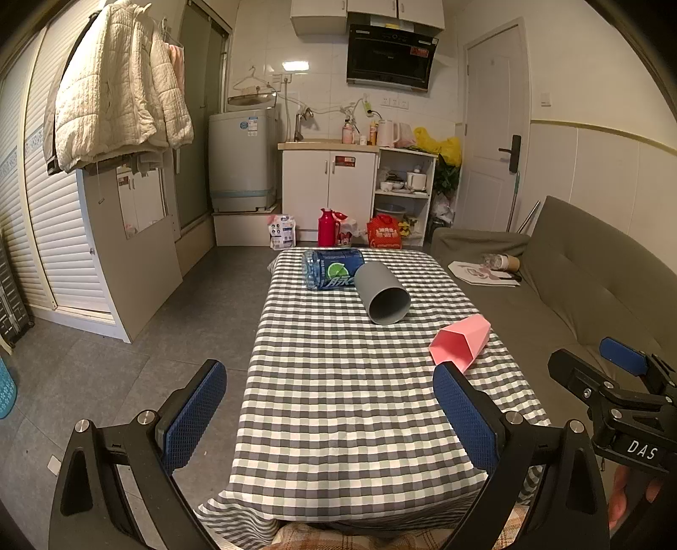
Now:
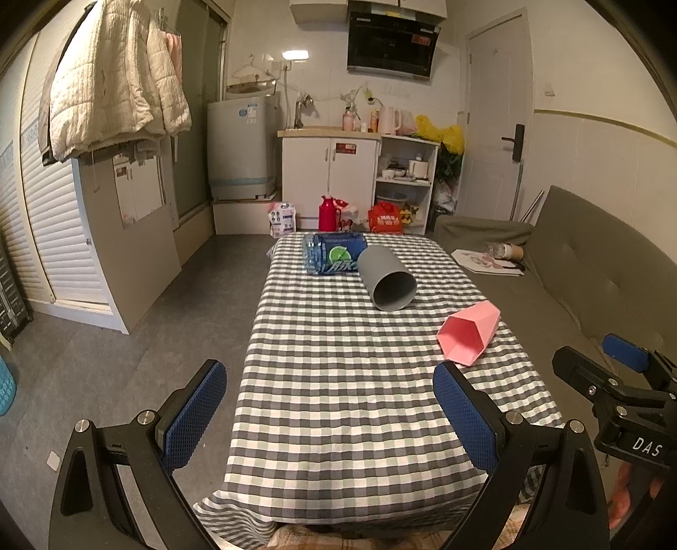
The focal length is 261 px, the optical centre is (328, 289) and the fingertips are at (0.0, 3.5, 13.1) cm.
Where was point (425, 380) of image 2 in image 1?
[417, 390]
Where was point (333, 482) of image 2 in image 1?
[330, 483]
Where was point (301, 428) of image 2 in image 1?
[301, 433]
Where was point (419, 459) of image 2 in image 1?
[410, 462]
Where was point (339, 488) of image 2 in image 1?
[336, 488]
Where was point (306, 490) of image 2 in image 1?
[306, 490]
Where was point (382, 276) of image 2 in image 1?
[377, 291]
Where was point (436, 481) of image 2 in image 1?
[426, 483]
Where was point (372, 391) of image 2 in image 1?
[366, 400]
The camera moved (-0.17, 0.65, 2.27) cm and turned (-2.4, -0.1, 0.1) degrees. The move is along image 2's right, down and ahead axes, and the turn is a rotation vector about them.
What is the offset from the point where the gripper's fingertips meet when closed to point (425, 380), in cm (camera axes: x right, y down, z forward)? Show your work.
Match in image 1: (417, 390)
Lens distortion: small
With the camera's turn undone = (417, 390) rotated by (2.4, 0.1, -0.1) degrees = (416, 378)
Disparity in x = 416 − 425 = -9 px, too small to triangulate
Depth ≈ 28.2 cm
Right of the camera ≈ 11.5 cm
Down from the camera ≈ 10.9 cm
Offset = (right, down, depth) − fingertips = (11.5, 10.9, 28.2) − (0.0, 3.5, 13.1) = (11.5, 7.4, 15.1) cm
Is that point where the fingertips would close? no
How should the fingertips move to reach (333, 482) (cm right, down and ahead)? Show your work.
Match in image 1: (330, 483)
Lens distortion: too large to triangulate
Depth ≈ 18.2 cm
Right of the camera ≈ 0.4 cm
Down from the camera ≈ 16.9 cm
Offset = (right, down, depth) − fingertips = (0.4, 16.9, 18.2) − (0.0, 3.5, 13.1) = (0.4, 13.4, 5.1) cm
Is that point where the fingertips would close? no
